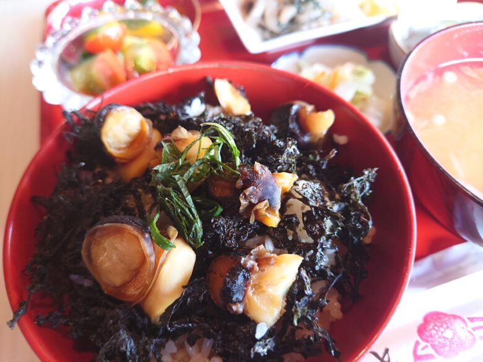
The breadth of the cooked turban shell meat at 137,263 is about 3.4 centimeters.
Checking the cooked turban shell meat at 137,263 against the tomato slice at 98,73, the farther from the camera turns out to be the tomato slice.
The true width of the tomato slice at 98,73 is 2.2 centimeters.
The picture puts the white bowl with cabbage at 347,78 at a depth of 30.6 centimeters.
